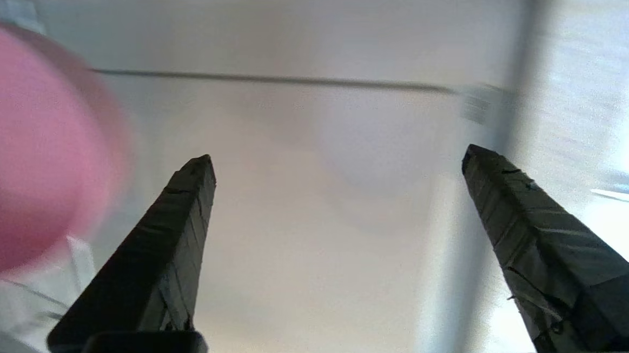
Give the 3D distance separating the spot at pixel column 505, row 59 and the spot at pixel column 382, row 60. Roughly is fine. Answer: Straight line: 6 centimetres.
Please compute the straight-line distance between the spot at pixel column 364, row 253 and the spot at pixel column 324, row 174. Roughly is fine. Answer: Somewhere around 6 centimetres.
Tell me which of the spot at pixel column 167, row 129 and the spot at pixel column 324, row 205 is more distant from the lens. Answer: the spot at pixel column 167, row 129
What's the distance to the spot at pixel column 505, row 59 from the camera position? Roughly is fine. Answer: I'd estimate 17 centimetres.
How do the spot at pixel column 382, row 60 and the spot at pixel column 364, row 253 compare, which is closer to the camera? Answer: The spot at pixel column 382, row 60 is closer to the camera.
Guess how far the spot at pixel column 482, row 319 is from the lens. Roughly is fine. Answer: Roughly 20 centimetres.
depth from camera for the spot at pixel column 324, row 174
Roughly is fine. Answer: I'd estimate 24 centimetres.
